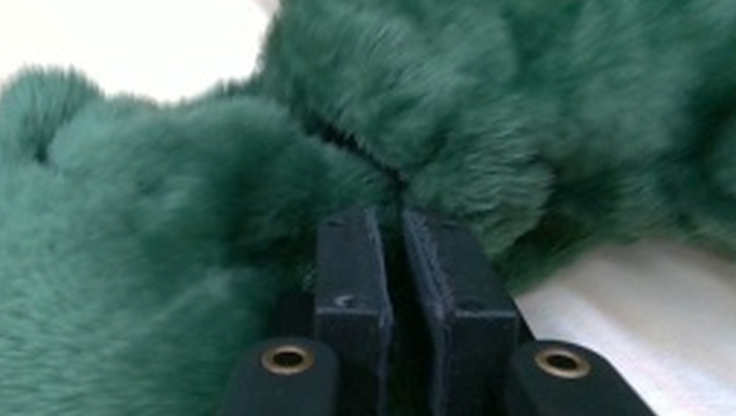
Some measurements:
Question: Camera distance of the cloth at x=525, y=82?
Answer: around 10.4 cm

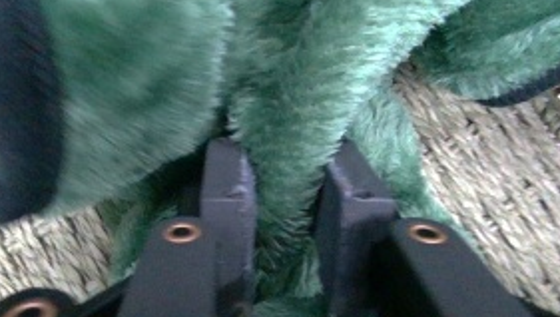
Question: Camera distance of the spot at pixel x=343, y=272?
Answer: around 8.1 cm

